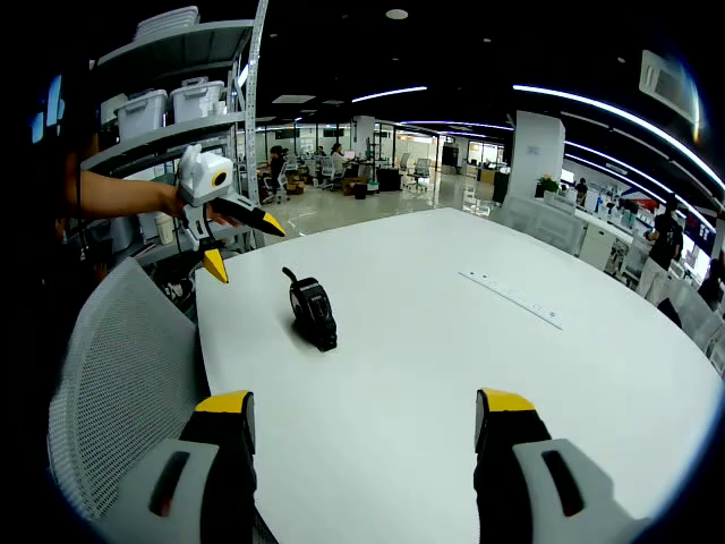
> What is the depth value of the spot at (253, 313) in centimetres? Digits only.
41.8
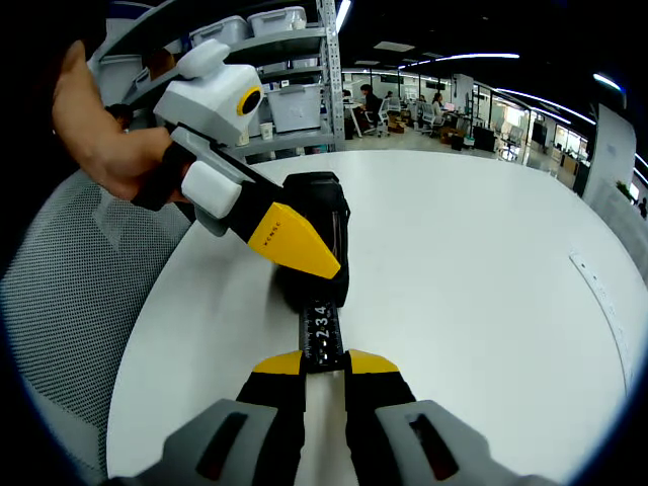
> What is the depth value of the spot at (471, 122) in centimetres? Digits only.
339.4
